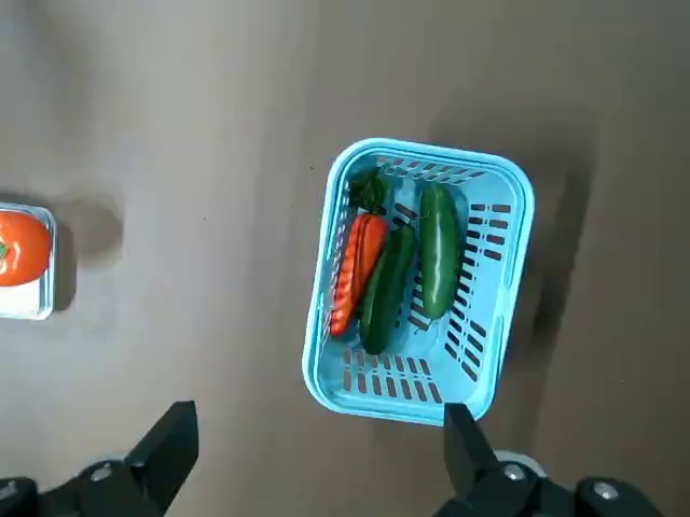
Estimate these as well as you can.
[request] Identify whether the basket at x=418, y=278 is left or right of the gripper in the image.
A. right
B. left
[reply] A.
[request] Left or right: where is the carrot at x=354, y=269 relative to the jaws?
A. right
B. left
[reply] A.
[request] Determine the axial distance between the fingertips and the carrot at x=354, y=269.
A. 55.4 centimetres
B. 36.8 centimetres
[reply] B.
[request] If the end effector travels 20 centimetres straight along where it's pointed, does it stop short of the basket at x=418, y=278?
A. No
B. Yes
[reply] B.
